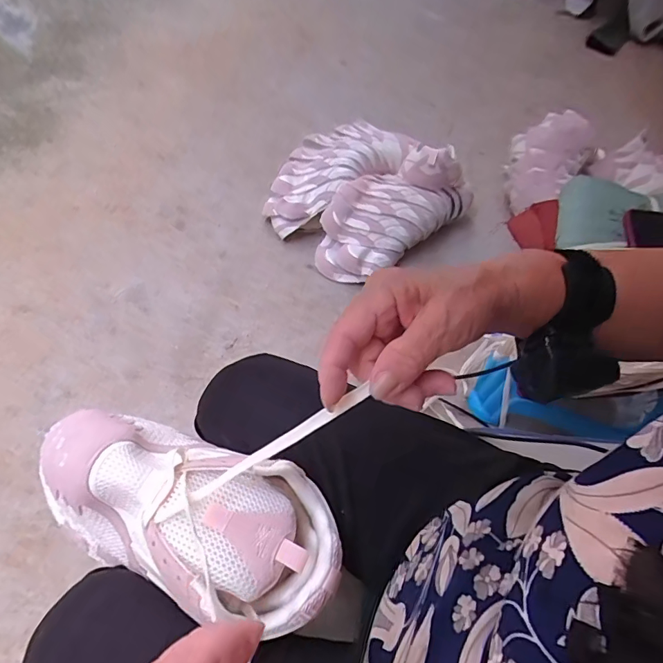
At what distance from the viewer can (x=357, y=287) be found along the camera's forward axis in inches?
38.85

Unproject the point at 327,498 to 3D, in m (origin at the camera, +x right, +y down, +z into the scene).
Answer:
(-0.003, 0.140, 0.373)

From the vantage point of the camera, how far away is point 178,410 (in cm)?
83.9

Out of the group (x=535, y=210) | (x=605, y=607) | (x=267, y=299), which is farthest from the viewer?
(x=267, y=299)

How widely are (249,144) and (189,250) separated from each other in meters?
0.378

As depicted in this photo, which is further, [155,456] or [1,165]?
[1,165]

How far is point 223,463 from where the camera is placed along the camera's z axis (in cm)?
34.9

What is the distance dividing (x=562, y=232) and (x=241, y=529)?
0.600m

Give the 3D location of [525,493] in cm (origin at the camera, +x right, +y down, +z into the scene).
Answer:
(14.2, 11.8, 32.4)

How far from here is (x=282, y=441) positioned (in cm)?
27.8

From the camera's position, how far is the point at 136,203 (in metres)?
1.103

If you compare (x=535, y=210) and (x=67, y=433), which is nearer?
(x=67, y=433)

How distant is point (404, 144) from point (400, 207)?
0.690 ft

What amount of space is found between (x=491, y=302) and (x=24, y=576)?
0.809 meters

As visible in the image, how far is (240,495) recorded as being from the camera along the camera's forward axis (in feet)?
1.115

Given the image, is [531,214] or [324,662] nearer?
[324,662]

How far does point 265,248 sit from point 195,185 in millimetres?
293

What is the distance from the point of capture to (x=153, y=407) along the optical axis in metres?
0.834

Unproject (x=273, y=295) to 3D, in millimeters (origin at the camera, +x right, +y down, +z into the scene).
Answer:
(-128, -79, 970)

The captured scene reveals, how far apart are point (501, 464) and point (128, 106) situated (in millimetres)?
1365

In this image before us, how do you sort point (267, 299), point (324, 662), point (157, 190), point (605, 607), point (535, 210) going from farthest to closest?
1. point (157, 190)
2. point (267, 299)
3. point (535, 210)
4. point (324, 662)
5. point (605, 607)

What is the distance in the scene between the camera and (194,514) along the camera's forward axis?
326 millimetres

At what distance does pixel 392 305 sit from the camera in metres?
0.243
